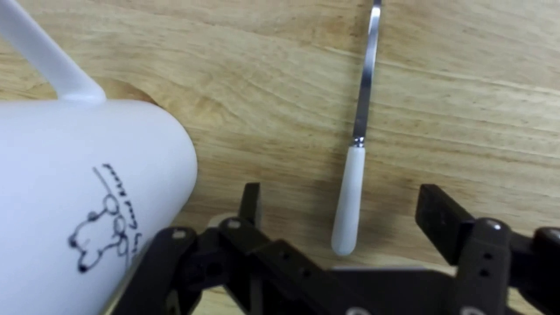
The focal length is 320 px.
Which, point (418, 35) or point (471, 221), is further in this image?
point (418, 35)

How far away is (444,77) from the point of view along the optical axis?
6.06 inches

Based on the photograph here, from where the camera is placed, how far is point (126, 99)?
0.559 feet

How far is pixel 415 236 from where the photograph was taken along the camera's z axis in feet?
0.581

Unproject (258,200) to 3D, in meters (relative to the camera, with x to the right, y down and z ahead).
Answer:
(-0.010, 0.018, 0.140)

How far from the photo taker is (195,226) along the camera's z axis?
0.188m

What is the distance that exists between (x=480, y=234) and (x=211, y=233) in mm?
95

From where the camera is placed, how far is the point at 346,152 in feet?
0.550

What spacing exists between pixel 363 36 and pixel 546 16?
80mm

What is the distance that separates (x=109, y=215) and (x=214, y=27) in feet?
0.348

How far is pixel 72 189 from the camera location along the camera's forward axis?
7.9 cm

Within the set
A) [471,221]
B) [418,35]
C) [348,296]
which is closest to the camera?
[348,296]

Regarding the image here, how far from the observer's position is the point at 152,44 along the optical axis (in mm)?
162

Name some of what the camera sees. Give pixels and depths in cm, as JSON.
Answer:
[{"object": "spoon", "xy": [360, 135], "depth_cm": 16.1}]

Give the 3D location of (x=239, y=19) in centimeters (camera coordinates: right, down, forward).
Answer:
(-2.0, -6.7, 15.5)

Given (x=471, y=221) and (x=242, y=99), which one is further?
(x=242, y=99)

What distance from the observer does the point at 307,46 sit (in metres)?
0.156

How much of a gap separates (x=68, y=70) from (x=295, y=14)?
100mm
